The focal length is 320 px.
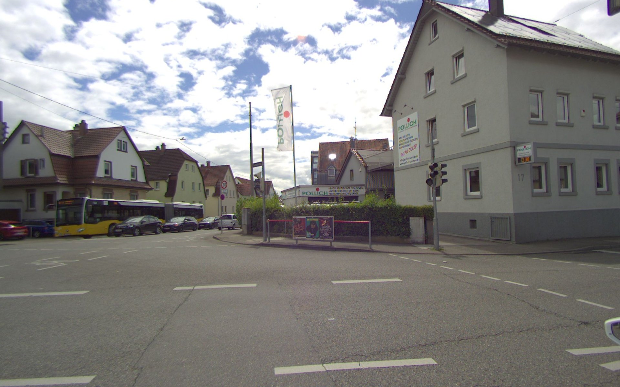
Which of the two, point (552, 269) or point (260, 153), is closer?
point (552, 269)

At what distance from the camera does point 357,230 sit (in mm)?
13832

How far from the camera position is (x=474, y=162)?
1545 cm

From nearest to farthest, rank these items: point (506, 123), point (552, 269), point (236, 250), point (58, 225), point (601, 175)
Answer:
point (552, 269), point (236, 250), point (506, 123), point (601, 175), point (58, 225)

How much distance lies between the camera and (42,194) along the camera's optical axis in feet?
97.0

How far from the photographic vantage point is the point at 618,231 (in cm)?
1571

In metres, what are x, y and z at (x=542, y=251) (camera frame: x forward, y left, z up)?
(11.18, -8.09, -1.87)

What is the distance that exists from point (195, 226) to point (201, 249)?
21047 mm

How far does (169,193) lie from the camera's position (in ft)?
143

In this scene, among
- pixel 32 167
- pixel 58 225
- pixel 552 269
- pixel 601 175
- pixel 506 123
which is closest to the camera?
pixel 552 269

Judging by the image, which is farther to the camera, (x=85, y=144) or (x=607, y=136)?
(x=85, y=144)

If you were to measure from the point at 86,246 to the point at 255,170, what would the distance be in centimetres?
812

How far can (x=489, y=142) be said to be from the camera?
574 inches

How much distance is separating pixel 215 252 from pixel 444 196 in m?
12.5

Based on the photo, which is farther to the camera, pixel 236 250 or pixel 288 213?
pixel 288 213

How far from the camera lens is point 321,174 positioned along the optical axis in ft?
168

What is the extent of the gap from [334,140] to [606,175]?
43463 mm

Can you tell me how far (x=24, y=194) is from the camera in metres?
29.8

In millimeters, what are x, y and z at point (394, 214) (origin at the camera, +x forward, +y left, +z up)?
(13507, -3467, -775)

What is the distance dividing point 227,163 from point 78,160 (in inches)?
1288

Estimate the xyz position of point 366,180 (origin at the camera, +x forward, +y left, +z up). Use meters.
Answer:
(26.55, -4.56, 1.21)

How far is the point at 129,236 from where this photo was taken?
2077 centimetres

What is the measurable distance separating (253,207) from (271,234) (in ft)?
9.14
